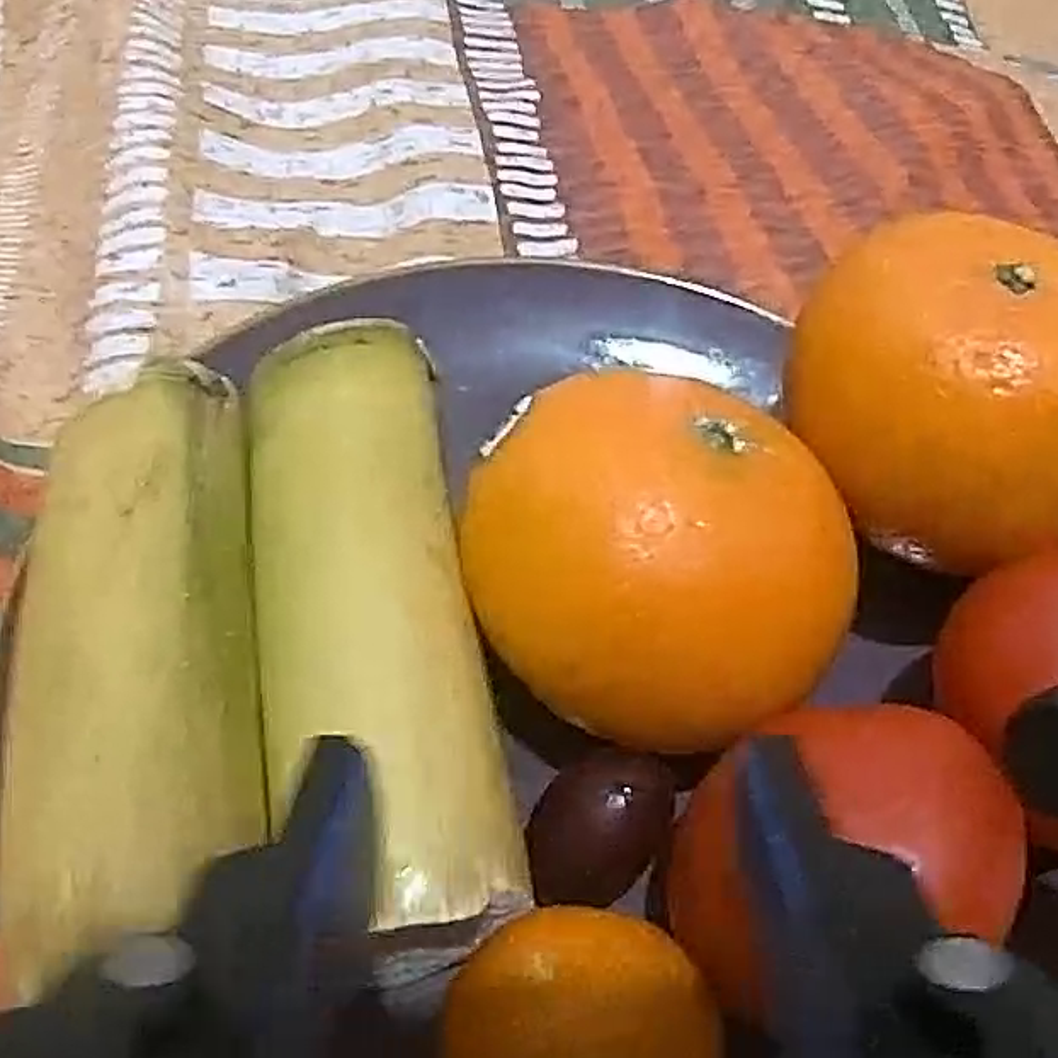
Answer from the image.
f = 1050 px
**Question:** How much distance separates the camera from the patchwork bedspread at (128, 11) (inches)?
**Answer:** about 9.9 in

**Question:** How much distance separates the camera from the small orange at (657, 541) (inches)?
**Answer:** about 5.6 in

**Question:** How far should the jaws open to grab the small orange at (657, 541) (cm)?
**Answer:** about 6.0 cm

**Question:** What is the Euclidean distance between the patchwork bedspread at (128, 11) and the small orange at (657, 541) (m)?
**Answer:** about 0.224 m

